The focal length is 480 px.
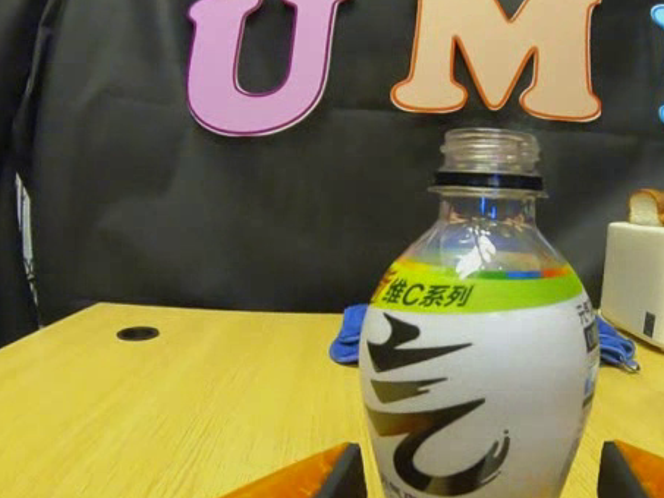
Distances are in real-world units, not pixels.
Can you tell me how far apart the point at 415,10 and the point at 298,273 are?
0.549 meters

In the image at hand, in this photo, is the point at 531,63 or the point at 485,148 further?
the point at 531,63

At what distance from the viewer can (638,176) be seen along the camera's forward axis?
0.730 m

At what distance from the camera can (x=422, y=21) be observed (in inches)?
27.99

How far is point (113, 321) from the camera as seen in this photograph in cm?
65.8

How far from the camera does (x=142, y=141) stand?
0.765 metres

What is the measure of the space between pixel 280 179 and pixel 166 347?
36.4cm

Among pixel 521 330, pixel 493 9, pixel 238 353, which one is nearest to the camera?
pixel 521 330

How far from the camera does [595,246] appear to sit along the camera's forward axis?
0.748 m

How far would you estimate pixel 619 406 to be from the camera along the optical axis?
0.336m

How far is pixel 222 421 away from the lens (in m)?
0.357

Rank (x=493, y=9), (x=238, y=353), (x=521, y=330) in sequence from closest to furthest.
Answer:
(x=521, y=330) < (x=238, y=353) < (x=493, y=9)

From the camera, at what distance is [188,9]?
754mm

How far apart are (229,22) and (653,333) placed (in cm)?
87.5

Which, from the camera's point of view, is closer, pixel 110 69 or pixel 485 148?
pixel 485 148

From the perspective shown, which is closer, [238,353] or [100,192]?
[238,353]

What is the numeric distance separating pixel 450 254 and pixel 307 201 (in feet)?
2.189

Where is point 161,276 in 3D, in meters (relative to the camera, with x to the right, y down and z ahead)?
(-0.304, 0.052, 0.792)

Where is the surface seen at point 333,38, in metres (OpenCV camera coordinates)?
(-0.022, -0.403, 0.737)

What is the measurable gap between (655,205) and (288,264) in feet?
1.919

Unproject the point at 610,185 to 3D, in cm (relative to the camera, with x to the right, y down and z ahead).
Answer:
(49.9, -13.7, 73.6)

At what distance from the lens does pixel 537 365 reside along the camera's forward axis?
101mm

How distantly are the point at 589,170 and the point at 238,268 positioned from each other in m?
0.651
